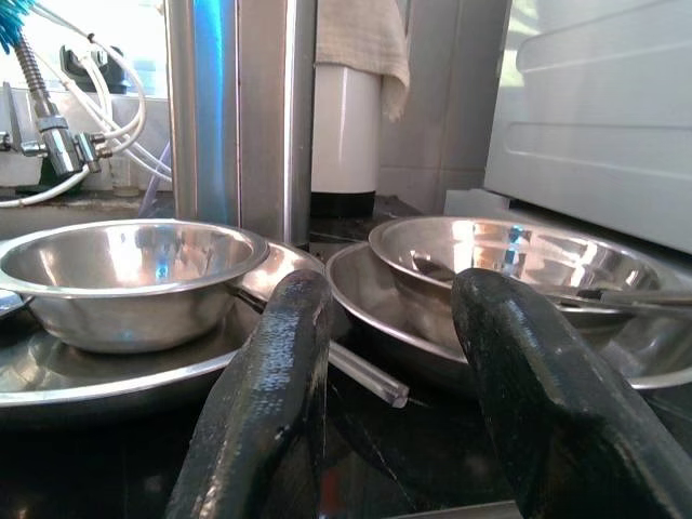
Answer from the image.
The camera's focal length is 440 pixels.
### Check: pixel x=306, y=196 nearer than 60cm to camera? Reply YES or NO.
YES.

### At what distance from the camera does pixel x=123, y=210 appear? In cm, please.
53.3cm.

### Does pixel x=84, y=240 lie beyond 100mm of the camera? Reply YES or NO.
YES.

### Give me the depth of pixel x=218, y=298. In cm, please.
20.1cm.

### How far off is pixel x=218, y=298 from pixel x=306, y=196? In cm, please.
17.5cm.

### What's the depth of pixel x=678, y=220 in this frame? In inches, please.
11.9in.

